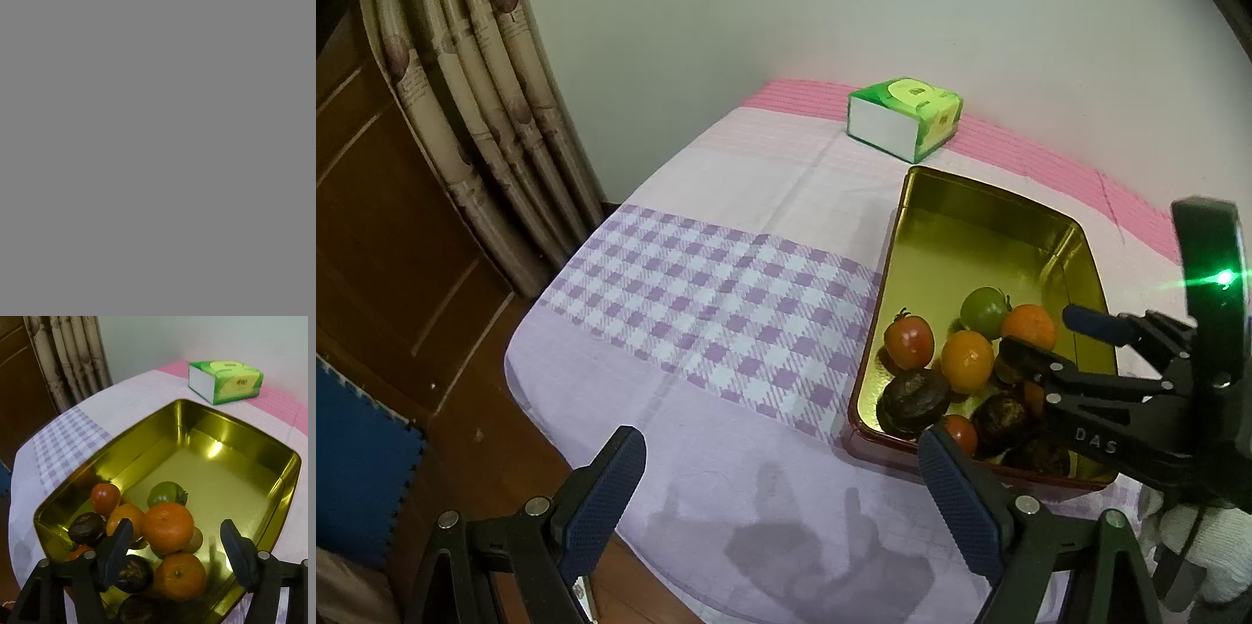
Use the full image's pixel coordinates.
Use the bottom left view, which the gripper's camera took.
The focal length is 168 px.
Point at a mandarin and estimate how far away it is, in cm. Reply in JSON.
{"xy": [168, 527], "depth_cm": 10.9}
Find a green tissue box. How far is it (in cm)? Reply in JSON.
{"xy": [225, 381], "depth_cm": 25.2}
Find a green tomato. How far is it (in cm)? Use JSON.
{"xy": [166, 493], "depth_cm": 14.5}
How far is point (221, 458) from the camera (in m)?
0.20
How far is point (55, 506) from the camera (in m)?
0.14
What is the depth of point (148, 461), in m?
0.21
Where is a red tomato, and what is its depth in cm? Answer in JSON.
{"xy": [106, 499], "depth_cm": 15.2}
